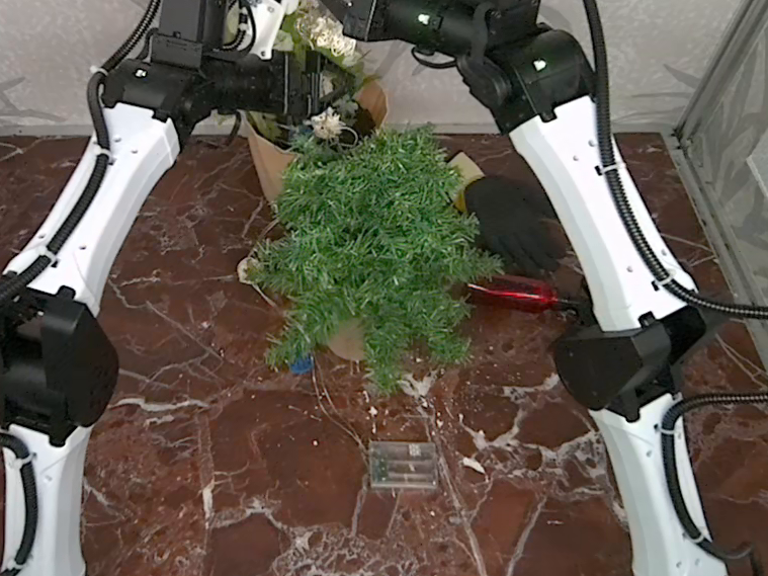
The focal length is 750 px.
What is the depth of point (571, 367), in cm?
63.0
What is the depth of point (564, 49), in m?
0.598
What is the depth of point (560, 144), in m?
0.579
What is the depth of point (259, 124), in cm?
101.3
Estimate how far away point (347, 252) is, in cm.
74.8
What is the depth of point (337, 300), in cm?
82.2
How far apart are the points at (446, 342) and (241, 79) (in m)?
0.387
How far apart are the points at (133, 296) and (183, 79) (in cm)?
48.6
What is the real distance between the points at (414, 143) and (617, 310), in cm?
25.9
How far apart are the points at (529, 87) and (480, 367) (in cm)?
49.9
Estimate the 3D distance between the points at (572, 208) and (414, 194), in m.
0.191
